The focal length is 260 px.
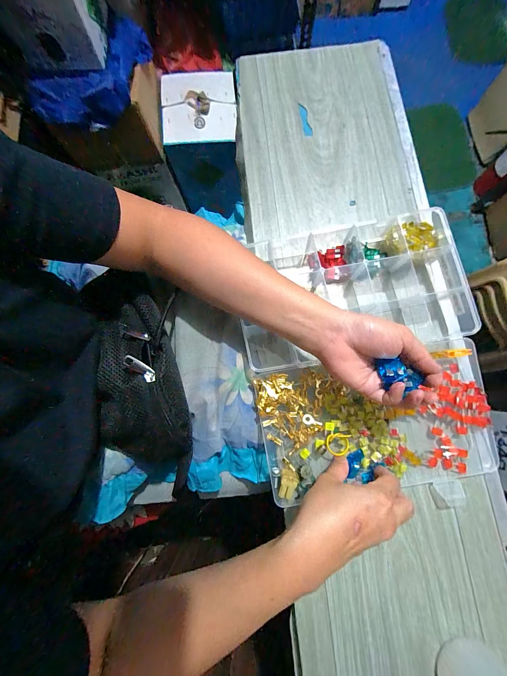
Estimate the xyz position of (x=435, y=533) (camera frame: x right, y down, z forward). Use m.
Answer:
(0.218, 0.234, 0.316)

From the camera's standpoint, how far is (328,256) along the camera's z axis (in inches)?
14.73

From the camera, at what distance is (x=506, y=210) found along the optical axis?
1.115 metres

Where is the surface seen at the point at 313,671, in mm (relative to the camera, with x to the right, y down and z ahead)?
(67, 376, 298)

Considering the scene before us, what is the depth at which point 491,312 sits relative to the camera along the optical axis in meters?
0.757

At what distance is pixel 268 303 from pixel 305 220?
20.5 cm

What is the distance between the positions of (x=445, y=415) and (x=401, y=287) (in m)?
0.177

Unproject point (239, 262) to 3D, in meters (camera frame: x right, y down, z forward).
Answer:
(-0.015, -0.080, 0.280)

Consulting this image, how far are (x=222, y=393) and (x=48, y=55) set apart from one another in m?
0.839

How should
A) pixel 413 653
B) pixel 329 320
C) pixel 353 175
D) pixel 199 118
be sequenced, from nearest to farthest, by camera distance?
pixel 329 320 → pixel 413 653 → pixel 353 175 → pixel 199 118

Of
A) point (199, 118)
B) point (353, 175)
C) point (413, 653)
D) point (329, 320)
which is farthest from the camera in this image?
point (199, 118)

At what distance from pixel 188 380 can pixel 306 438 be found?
0.541 ft

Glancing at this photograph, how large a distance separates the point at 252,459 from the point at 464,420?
0.889ft

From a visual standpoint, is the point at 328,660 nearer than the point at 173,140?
Yes

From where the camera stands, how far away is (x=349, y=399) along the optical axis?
32.6 cm

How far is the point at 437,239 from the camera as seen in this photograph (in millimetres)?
352

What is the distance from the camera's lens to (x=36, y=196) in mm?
232

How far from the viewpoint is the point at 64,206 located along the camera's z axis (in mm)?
245

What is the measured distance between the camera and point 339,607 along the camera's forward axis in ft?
1.008

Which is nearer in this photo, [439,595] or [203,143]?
[439,595]

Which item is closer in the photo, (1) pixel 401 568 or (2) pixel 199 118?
(1) pixel 401 568

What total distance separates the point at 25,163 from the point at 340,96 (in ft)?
1.565

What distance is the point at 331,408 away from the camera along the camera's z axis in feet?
1.074
